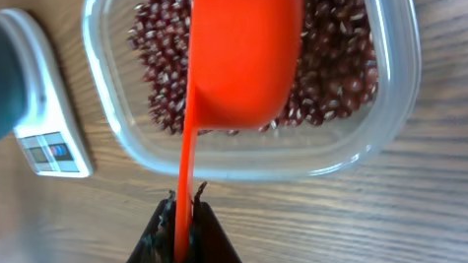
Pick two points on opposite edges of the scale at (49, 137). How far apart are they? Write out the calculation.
Physical size ≈ 21.5 cm
Opposite edges: (5, 10), (62, 176)
Size in pixels = √((62 − 5)² + (176 − 10)²) = 176 px
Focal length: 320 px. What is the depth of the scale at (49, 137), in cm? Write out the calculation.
Distance from the camera = focal length × physical size / size in pixels = 320 × 21.5 / 176 = 39.1 cm
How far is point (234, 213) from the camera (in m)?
0.253
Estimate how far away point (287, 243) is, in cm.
22.7
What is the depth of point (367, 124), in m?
0.106
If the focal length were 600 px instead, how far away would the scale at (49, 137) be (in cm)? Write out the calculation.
Distance from the camera = focal length × physical size / size in pixels = 600 × 21.5 / 176 = 73.3 cm
